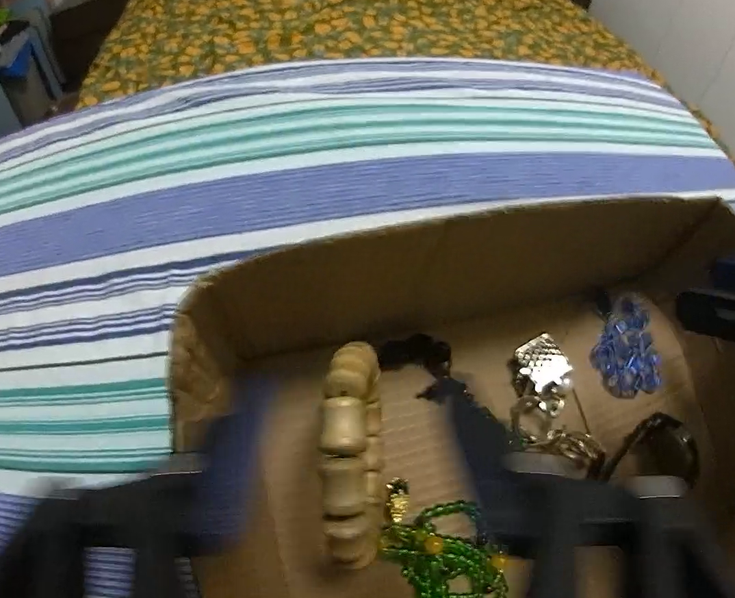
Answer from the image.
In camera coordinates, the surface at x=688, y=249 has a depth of 8 inches.
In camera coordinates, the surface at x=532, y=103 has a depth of 14 inches.
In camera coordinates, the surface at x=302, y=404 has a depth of 8 inches.
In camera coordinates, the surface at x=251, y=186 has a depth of 11 inches.
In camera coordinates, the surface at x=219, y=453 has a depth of 3 inches.
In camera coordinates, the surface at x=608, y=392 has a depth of 8 inches.
